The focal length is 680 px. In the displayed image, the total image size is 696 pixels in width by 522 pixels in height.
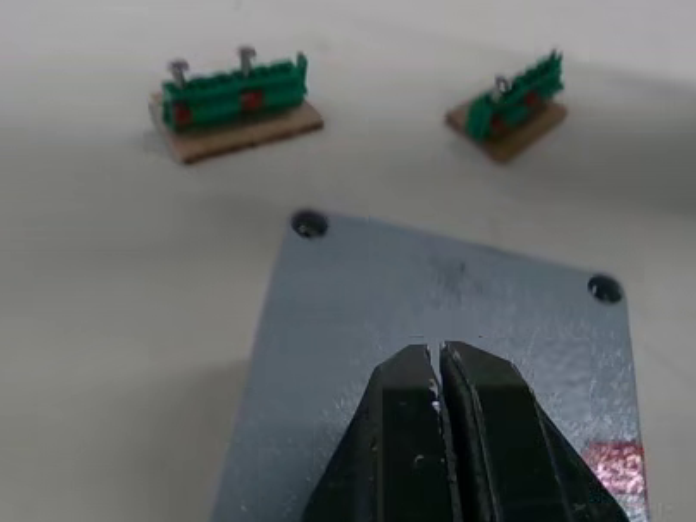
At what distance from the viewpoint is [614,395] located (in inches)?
4.95

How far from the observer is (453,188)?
231mm

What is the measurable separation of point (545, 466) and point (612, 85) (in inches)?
9.69

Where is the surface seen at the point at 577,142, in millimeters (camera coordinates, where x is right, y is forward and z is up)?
(86, 253, 44)

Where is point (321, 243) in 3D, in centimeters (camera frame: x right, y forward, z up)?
(-0.5, 13.7, 0.3)

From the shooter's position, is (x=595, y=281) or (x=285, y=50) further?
(x=285, y=50)

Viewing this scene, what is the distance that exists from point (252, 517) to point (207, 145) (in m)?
0.14

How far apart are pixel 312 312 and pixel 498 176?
13.0 centimetres

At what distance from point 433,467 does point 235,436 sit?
2.15 inches

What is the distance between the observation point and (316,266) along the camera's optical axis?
0.13 meters

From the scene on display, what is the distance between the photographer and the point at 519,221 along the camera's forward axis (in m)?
0.23

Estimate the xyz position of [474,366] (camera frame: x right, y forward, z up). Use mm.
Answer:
(17, 87, -14)

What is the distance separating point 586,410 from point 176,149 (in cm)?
14.8

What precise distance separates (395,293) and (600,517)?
7.4cm

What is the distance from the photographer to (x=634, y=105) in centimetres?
27.1

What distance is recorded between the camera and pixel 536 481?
0.208 feet

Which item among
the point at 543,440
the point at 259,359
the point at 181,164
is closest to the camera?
the point at 543,440

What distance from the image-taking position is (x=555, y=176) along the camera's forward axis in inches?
9.50

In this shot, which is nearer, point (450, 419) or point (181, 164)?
point (450, 419)

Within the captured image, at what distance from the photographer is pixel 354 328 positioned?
126mm

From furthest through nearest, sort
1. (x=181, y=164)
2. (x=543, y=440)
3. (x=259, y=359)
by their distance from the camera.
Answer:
(x=181, y=164)
(x=259, y=359)
(x=543, y=440)

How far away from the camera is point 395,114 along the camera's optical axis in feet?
0.81

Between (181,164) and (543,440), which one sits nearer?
(543,440)
